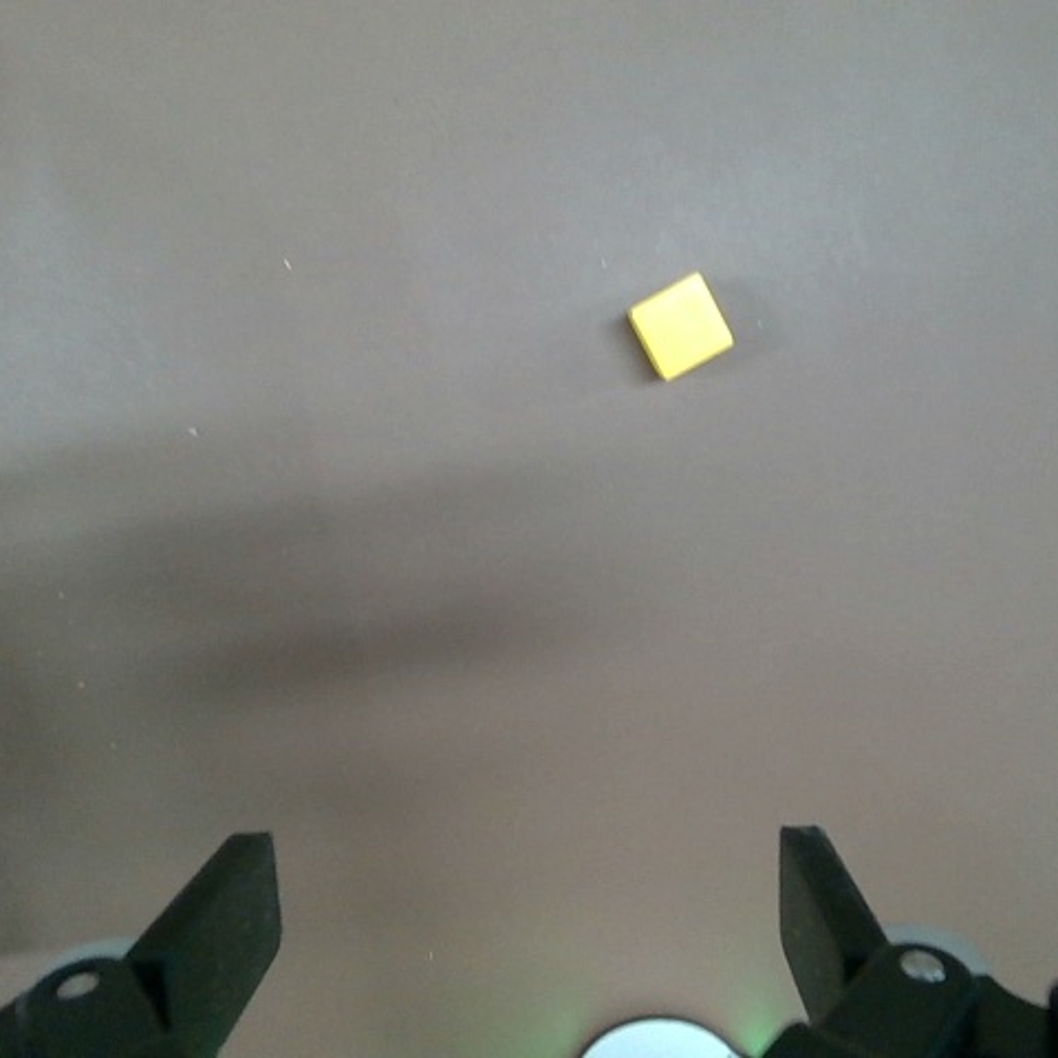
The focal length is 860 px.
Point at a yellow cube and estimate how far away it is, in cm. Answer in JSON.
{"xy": [679, 325], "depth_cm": 54.7}
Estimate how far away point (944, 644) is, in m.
0.628
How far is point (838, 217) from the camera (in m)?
0.567
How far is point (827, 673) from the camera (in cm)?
63.3
